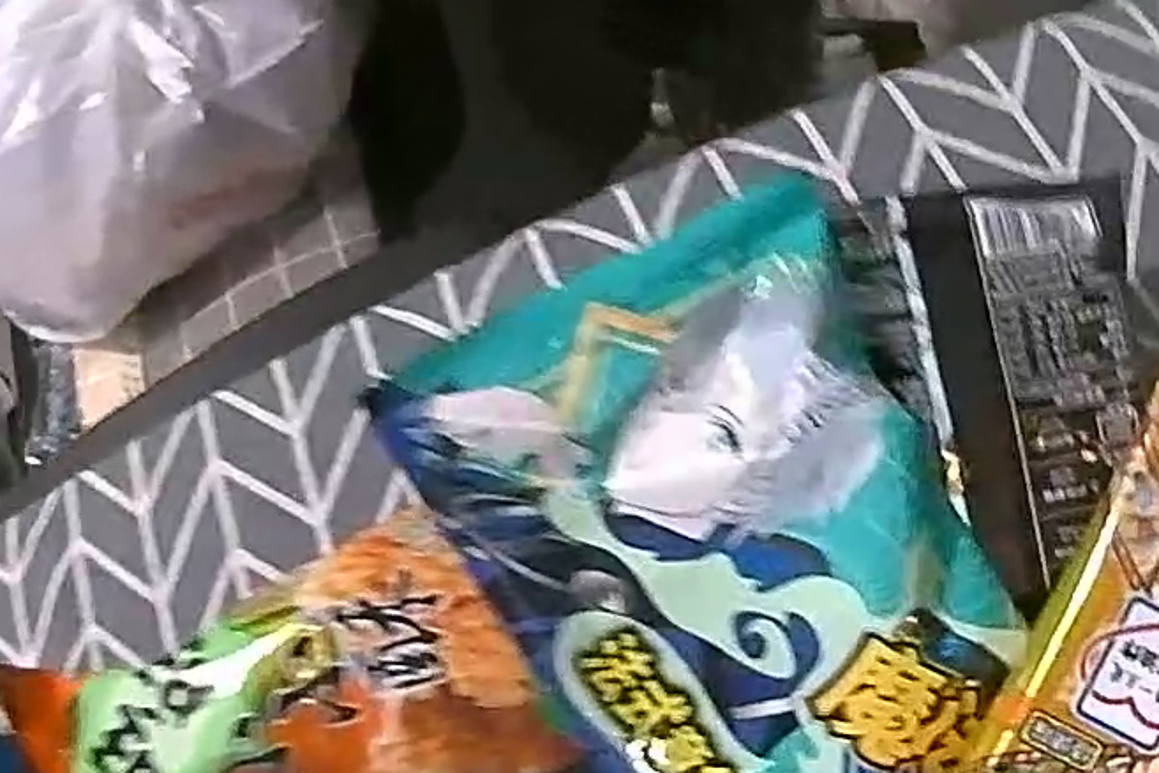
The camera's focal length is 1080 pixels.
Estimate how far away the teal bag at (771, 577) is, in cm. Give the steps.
Actual span ≈ 8.6 cm
Edge pixels: (552, 716), (946, 468)
Span in pixels = sqrt((946 - 552)^2 + (716 - 468)^2) = 466 px
Distance from the camera = focal length * actual span / span in pixels = 1080 * 8.6 / 466 = 19.9 cm
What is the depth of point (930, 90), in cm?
28.4
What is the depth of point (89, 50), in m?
0.435
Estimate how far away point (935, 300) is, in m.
0.226
